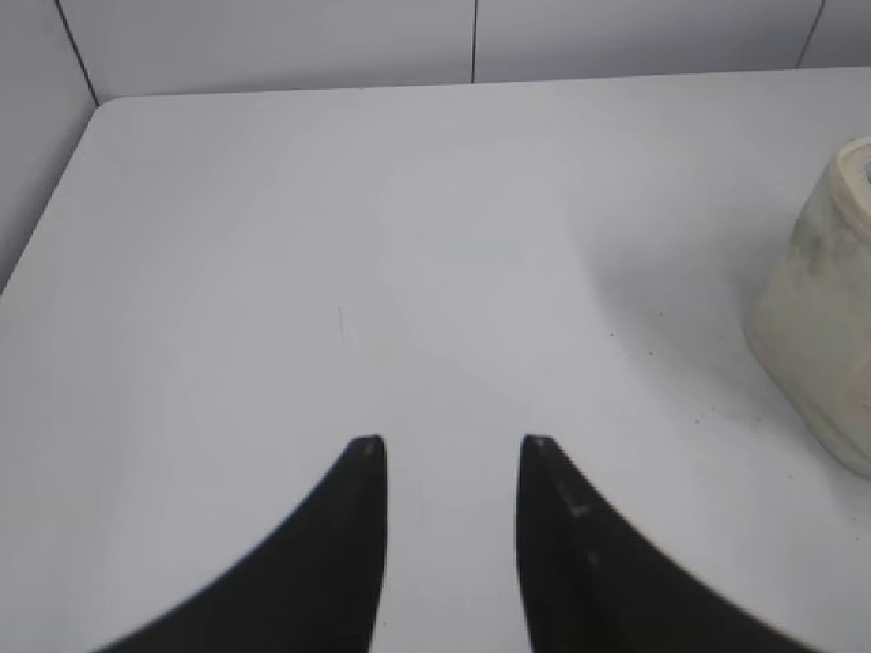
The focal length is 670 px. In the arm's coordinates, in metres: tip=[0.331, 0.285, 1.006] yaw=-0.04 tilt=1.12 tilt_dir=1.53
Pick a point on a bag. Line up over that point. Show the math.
Bag: pixel (824, 328)
Where the gripper would land: below the picture
Offset right in the picture: about 0.214 m
Offset up in the picture: about 0.188 m
Picture right, in the arm's axes = (cos(yaw), sin(yaw)) = (cos(-0.04), sin(-0.04)) = (0.999, -0.040)
Picture up, in the arm's axes = (-sin(yaw), cos(yaw)) = (0.040, 0.999)
Move = offset right * picture right + offset up * picture up = 0.214 * (0.999, -0.040) + 0.188 * (0.040, 0.999) = (0.221, 0.179) m
Target = tip + move = (0.331, 0.285) + (0.221, 0.179) = (0.552, 0.464) m
Distance to move = sqrt(0.221^2 + 0.179^2) = 0.284 m
Lined up before the move (within 0.02 m)? 0.284 >= 0.02, so no
